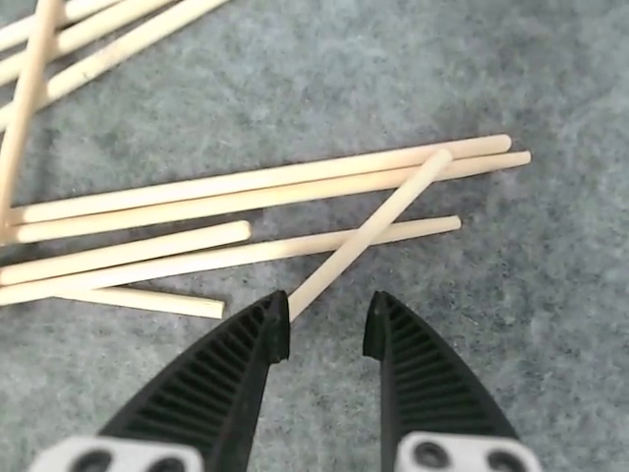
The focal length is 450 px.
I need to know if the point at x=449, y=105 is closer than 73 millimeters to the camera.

No

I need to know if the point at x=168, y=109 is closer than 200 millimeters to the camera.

Yes

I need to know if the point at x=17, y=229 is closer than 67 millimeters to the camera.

No

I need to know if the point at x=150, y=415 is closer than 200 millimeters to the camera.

Yes

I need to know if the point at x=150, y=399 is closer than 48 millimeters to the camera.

No

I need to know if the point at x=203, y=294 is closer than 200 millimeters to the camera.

Yes

